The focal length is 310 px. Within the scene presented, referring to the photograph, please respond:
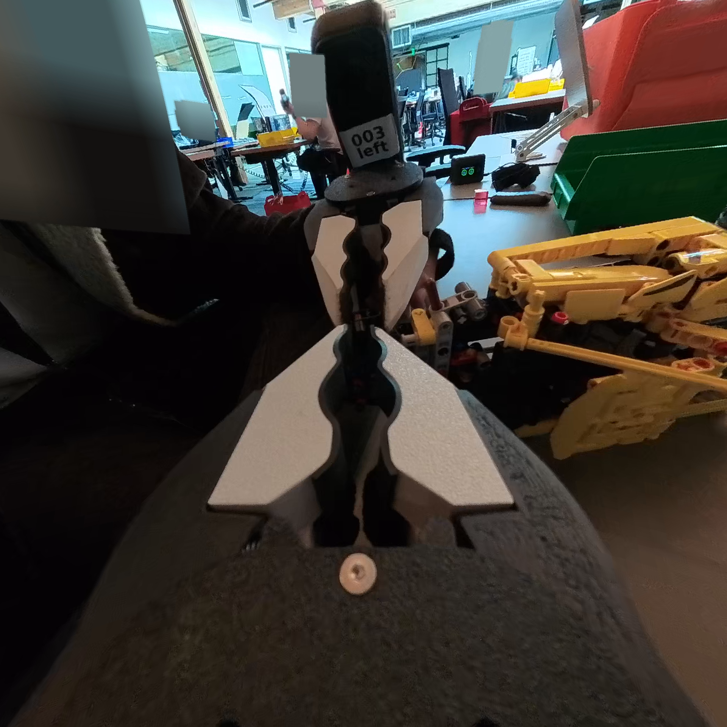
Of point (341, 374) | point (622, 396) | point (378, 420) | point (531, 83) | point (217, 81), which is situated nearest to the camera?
point (341, 374)

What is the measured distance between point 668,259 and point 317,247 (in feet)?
0.59

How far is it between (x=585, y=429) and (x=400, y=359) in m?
0.13

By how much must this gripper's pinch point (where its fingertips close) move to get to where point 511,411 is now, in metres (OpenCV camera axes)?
(0.086, 0.043, 0.023)

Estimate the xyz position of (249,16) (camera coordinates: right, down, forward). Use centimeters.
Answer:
(-184.8, -563.0, 495.4)

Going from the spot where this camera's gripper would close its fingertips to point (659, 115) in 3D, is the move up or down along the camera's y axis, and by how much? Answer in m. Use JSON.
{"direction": "up", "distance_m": 0.574}

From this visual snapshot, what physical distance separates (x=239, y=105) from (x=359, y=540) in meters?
6.47

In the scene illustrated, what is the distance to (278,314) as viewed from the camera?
1.267 ft

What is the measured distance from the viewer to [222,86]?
15.847ft

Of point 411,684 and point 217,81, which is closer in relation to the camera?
point 411,684

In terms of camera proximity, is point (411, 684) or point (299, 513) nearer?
point (411, 684)

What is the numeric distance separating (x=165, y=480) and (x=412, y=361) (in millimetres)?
79

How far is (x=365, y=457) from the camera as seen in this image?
0.21 metres

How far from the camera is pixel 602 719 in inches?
1.44

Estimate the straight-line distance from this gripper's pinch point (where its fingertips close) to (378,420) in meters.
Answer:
0.10

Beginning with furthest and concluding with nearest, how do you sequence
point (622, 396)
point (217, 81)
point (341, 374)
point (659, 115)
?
point (217, 81) → point (659, 115) → point (622, 396) → point (341, 374)

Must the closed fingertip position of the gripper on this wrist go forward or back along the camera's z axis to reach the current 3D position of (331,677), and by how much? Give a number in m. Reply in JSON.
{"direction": "back", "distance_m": 0.113}

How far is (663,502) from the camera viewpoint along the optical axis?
16.6 centimetres

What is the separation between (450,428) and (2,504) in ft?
1.44

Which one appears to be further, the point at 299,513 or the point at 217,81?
the point at 217,81

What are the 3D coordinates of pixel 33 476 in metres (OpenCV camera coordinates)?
(-0.334, 0.115, 0.309)

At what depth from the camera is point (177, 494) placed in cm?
6.6

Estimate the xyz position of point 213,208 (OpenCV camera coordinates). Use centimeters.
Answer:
(-18.5, -19.0, 37.5)

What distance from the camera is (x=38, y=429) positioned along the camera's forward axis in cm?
34.9

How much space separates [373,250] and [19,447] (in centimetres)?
43.3

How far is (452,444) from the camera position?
0.253 feet

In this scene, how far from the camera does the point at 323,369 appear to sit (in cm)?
10.5
